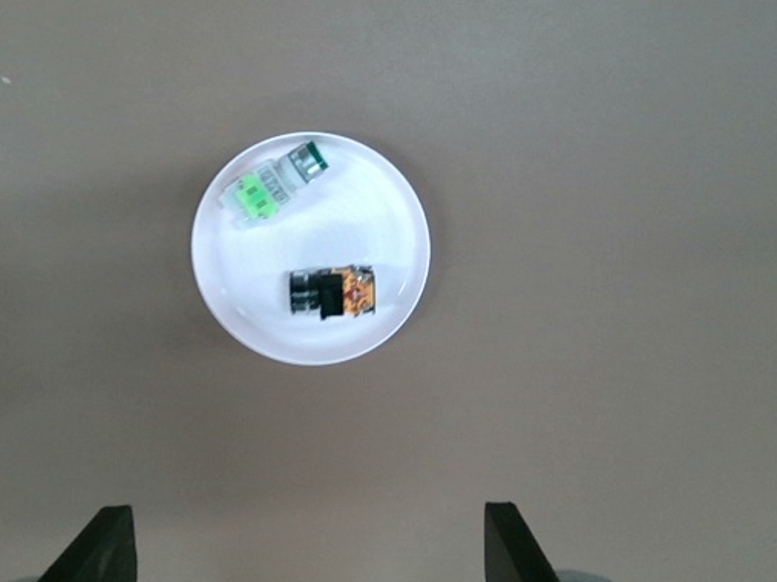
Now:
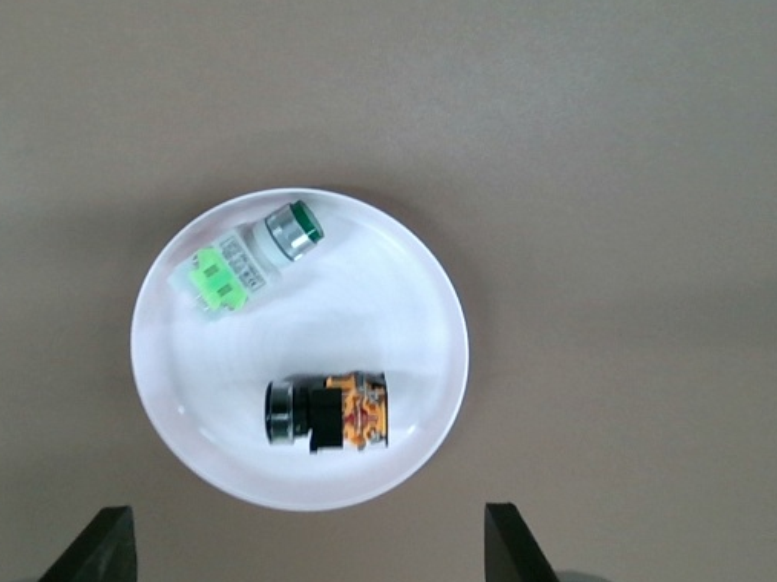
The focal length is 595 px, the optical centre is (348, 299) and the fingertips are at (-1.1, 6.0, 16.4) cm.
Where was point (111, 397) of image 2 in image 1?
[173, 289]
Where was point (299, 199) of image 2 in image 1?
[311, 140]
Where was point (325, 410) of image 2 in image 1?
[331, 288]
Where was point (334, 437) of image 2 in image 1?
[337, 308]
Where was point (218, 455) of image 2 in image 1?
[251, 326]
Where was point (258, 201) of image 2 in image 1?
[281, 142]
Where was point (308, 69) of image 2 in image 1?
[315, 48]
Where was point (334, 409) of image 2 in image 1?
[337, 288]
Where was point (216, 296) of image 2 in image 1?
[255, 208]
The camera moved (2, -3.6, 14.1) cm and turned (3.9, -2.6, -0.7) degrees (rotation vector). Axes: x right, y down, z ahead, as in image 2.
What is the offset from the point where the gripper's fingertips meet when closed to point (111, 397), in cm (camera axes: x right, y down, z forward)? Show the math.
Same point in image 1: (173, 289)
Lens distortion: small
With the camera's turn undone = (173, 289) rotated by (-3.9, 2.6, 0.7) degrees = (202, 327)
Parallax in x = 202 - 111 = 91 px
Pixels from centre = 202 - 348 = -146 px
Depth = (focal length * move right - pixels from centre * move ahead) / parallax = (595 * 2 - (-146) * 14.1) / 91 = (1190 - (-2058.6)) / 91 = 3248.6 / 91 = 35.7 cm
Right of the camera = (x - centre x) * depth / focal length = (111 - 348) * 35.7 / 595 = -14.2 cm
Down from the camera = (y - centre y) * depth / focal length = (397 - 299) * 35.7 / 595 = 5.9 cm
From the fingertips = (right, down, depth) - fingertips = (-14.2, 5.9, 35.7) - (-1.1, 6.0, 16.4) = (-13.1, -0.1, 19.3) cm
If I closed now, would that point be between the fingertips? no
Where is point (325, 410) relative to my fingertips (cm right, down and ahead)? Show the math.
Same point in image 1: (331, 288)
Lens distortion: small
With the camera's turn undone = (331, 288) rotated by (-3.9, 2.6, 0.7) degrees = (358, 328)
Parallax in y = 328 - 410 = -82 px
Pixels from centre = 328 - 299 = 29 px
Depth = (focal length * move down - pixels from centre * move ahead) / parallax = (595 * (-3.6) - 29 * 14.1) / (-82) = (-2142 - 408.9) / (-82) = -2550.9 / (-82) = 31.1 cm
Right of the camera = (x - centre x) * depth / focal length = (325 - 348) * 31.1 / 595 = -1.2 cm
Down from the camera = (y - centre y) * depth / focal length = (410 - 299) * 31.1 / 595 = 5.8 cm
From the fingertips = (right, down, depth) - fingertips = (-1.2, 5.8, 31.1) - (-1.1, 6.0, 16.4) = (-0.1, -0.2, 14.7) cm
If I closed now, would that point be between the fingertips? no
